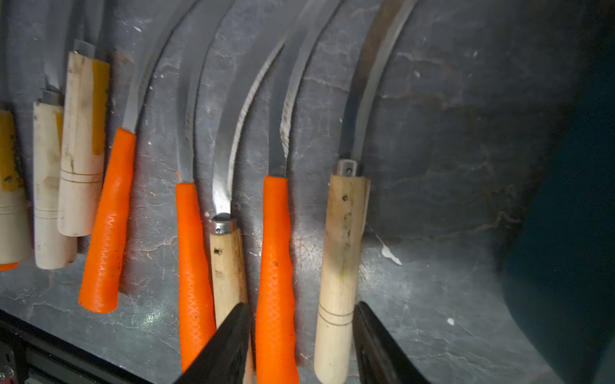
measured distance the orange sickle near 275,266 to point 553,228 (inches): 5.4
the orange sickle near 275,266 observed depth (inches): 5.6
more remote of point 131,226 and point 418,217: point 131,226
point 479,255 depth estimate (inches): 5.0
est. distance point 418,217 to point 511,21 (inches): 4.0
